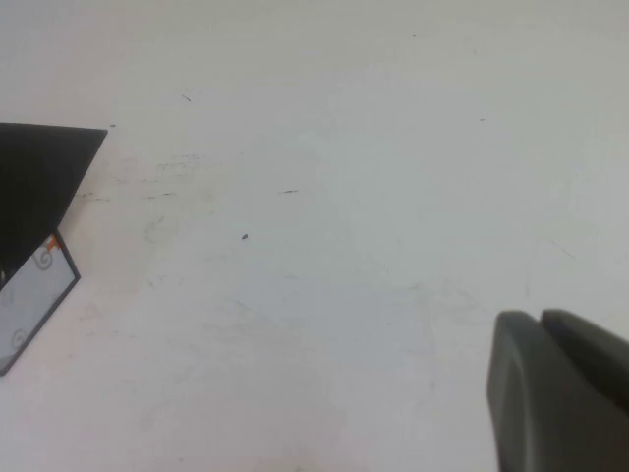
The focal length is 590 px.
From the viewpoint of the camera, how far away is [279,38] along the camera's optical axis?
0.530m

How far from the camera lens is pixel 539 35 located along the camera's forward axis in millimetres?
490

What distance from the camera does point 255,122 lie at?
0.428m

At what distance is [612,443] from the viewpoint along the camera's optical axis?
0.239 ft

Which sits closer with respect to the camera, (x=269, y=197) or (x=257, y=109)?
(x=269, y=197)

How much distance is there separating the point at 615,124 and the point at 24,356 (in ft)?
1.229

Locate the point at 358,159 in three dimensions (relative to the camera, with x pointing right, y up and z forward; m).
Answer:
(0.034, 0.054, 0.382)

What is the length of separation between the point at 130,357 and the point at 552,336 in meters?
0.220

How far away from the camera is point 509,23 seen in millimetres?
513

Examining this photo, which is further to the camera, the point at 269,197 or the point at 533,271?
the point at 269,197

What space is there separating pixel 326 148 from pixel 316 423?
203mm

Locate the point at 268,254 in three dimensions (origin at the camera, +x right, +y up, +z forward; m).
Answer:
(-0.021, -0.006, 0.324)

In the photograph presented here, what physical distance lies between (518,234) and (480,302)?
5.6cm

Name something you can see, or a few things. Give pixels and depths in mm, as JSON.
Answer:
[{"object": "case", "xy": [34, 211], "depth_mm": 302}]

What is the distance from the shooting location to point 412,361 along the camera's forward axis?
0.265 meters

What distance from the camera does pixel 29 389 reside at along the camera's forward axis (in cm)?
27.1

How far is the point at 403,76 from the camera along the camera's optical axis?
46.0 cm

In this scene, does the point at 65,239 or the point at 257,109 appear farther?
the point at 257,109
